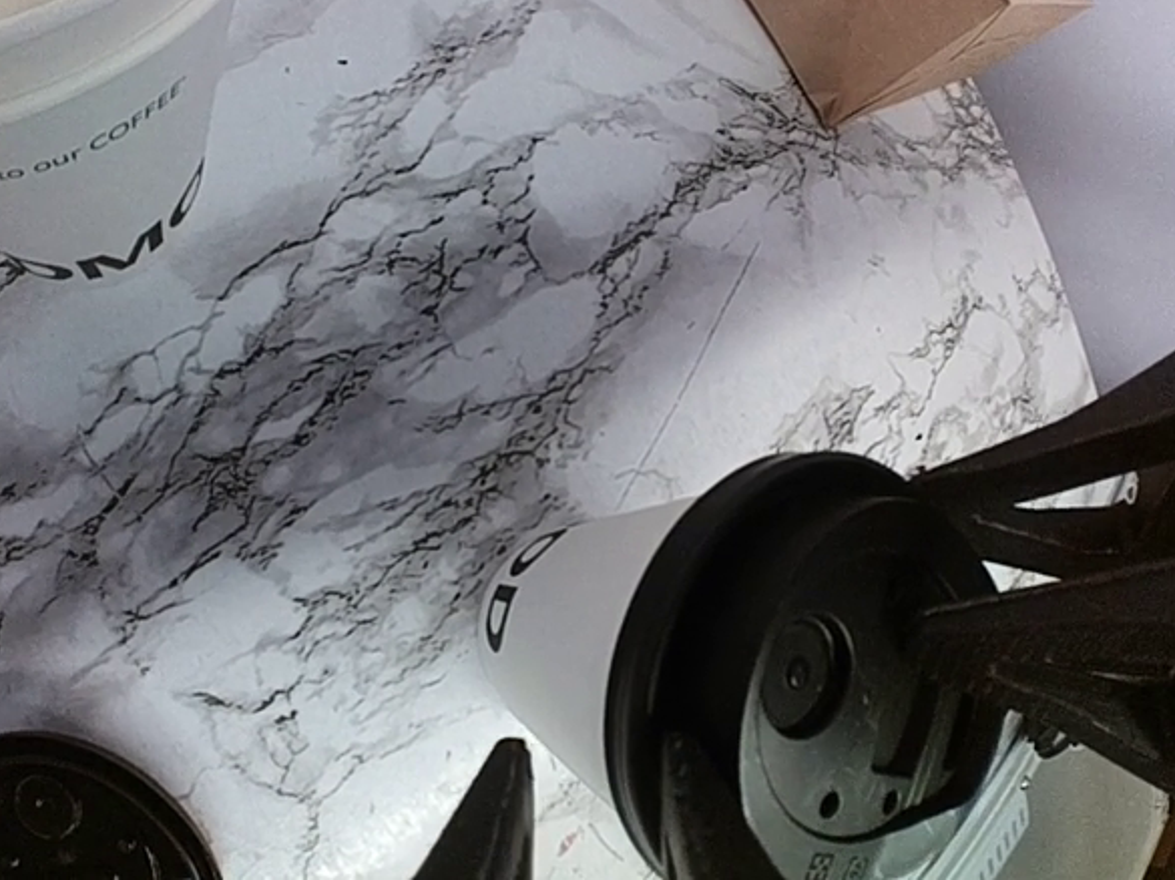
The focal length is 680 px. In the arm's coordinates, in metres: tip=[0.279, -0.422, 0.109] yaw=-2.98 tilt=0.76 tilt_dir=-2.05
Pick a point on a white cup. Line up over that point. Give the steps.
White cup: pixel (75, 175)
Going straight down, the gripper lands at: (595, 764)
Error right in the image ≈ -0.085 m
Error up in the image ≈ 0.093 m
Image right, in the arm's axes = (cos(yaw), sin(yaw)) = (cos(-2.98), sin(-2.98)) = (-0.987, -0.161)
Image up, in the arm's axes = (-sin(yaw), cos(yaw)) = (0.161, -0.987)
Move = error right * image right + error up * image up = -0.085 * (-0.987, -0.161) + 0.093 * (0.161, -0.987) = (0.099, -0.078) m
New position = tip + move = (0.279, -0.422) + (0.099, -0.078) = (0.378, -0.500) m
Length of the move = sqrt(0.099^2 + (-0.078)^2) = 0.126 m
Already lined up (within 0.02 m)? 0.126 >= 0.02, so no
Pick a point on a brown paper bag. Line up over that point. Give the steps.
Brown paper bag: pixel (882, 7)
Going straight down, the gripper lands at: (595, 764)
Error right in the image ≈ 0.187 m
Error up in the image ≈ 0.262 m
Image right, in the arm's axes = (cos(yaw), sin(yaw)) = (cos(-2.98), sin(-2.98)) = (-0.987, -0.161)
Image up, in the arm's axes = (-sin(yaw), cos(yaw)) = (0.161, -0.987)
Move = error right * image right + error up * image up = 0.187 * (-0.987, -0.161) + 0.262 * (0.161, -0.987) = (-0.142, -0.289) m
New position = tip + move = (0.279, -0.422) + (-0.142, -0.289) = (0.137, -0.711) m
Length of the move = sqrt((-0.142)^2 + (-0.289)^2) = 0.322 m
Already lined up (within 0.02 m)? 0.322 >= 0.02, so no
